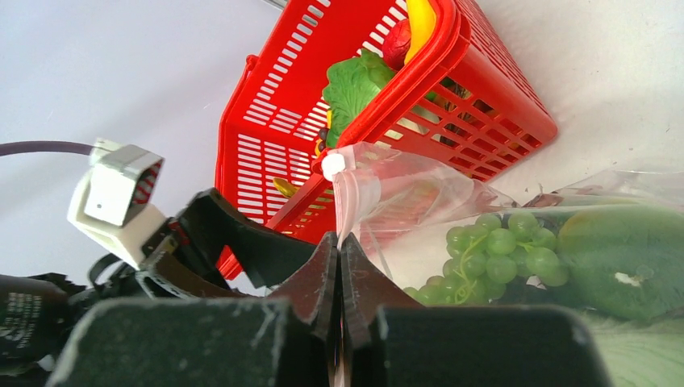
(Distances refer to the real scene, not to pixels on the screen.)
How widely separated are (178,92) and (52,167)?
0.290m

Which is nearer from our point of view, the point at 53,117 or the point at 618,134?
the point at 618,134

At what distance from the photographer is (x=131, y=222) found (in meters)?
0.219

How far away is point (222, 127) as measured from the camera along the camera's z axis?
636mm

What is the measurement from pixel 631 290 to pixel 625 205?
8.2cm

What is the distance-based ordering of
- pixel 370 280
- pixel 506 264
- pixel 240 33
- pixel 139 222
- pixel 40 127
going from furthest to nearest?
pixel 240 33, pixel 40 127, pixel 506 264, pixel 139 222, pixel 370 280

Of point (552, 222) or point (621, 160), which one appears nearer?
point (552, 222)

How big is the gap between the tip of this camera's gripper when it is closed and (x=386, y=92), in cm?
13.3

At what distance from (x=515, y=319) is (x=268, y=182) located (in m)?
0.608

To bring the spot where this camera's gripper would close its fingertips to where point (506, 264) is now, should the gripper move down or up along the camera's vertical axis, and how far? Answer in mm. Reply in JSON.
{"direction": "down", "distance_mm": 39}

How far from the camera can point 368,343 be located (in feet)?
0.146

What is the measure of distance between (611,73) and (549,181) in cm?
12.1

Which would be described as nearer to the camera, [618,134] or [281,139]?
[618,134]

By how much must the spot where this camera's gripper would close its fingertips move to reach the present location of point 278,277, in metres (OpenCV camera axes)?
(-0.050, 0.060, 0.159)

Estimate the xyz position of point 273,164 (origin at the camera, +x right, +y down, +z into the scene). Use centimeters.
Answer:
(-11.9, -4.9, 65.1)

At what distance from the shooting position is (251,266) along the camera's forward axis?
0.998 feet

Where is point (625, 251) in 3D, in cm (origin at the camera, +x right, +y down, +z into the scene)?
(22.8, 4.9, 26.7)

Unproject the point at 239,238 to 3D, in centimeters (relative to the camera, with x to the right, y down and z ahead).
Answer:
(-8.3, 4.1, 29.5)

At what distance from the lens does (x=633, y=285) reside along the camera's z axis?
0.258 m

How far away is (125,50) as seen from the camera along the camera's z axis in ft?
2.447

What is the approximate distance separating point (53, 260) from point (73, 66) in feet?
1.274

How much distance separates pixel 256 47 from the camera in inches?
34.60

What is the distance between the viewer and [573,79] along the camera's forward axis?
376 millimetres

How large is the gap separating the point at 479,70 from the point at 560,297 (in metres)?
0.187

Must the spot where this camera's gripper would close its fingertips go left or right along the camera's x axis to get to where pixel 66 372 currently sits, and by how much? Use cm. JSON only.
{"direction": "left", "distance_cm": 2.2}

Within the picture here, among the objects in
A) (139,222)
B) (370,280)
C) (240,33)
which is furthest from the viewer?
(240,33)

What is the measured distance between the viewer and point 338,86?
43.8 centimetres
